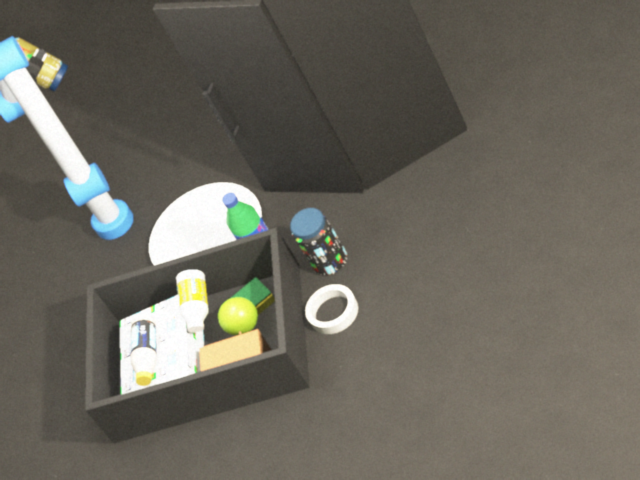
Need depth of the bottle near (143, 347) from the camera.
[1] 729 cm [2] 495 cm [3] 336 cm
3
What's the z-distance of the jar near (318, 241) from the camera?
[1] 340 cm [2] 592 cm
1
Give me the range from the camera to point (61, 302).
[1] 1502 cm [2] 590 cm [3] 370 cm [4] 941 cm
3
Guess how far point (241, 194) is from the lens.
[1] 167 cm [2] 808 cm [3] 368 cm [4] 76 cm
3
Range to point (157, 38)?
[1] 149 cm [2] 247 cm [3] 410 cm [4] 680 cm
3
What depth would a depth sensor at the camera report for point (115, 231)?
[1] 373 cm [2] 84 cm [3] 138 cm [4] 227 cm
1
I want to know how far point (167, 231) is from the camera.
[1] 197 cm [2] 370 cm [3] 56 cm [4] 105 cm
2
